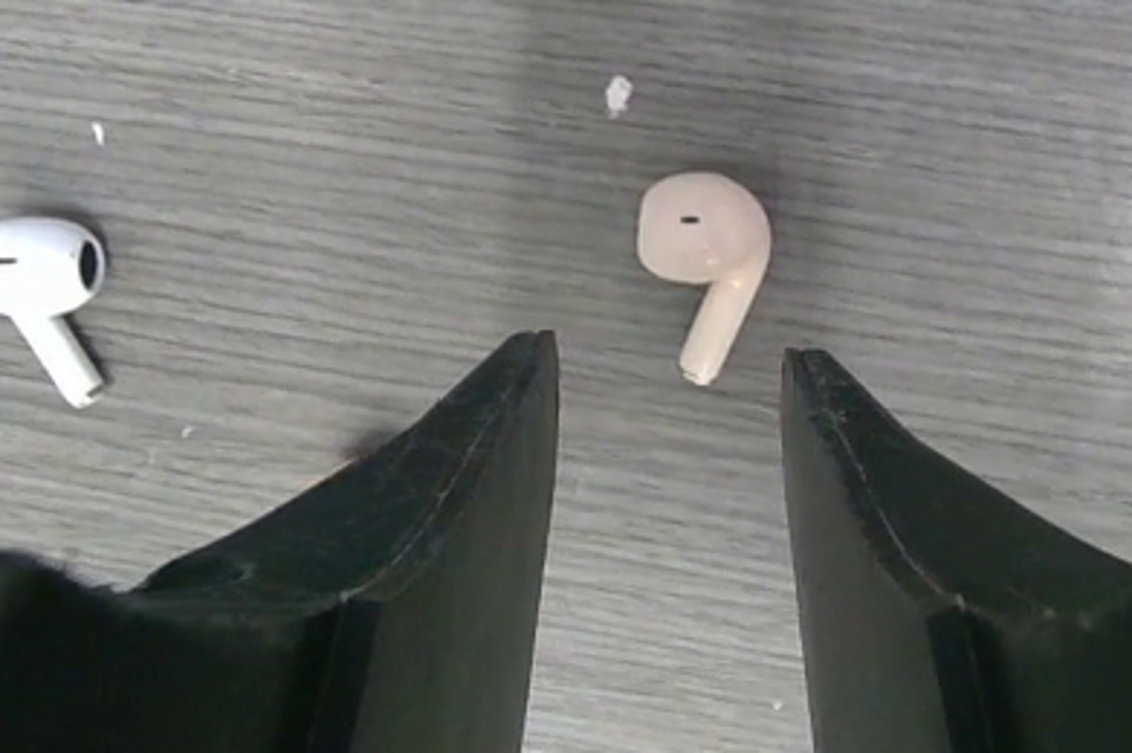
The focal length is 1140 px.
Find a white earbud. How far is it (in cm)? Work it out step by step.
Location: (33, 273)
Edges: (22, 329), (105, 253)
Apparent span = √((105 − 22)² + (329 − 253)²) = 113 px
Actual span ≈ 1.7 cm
Depth = focal length × actual span / apparent span = 1140 × 1.7 / 113 = 17.2 cm
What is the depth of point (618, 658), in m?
0.185
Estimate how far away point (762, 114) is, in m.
0.156
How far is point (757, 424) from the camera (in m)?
0.169
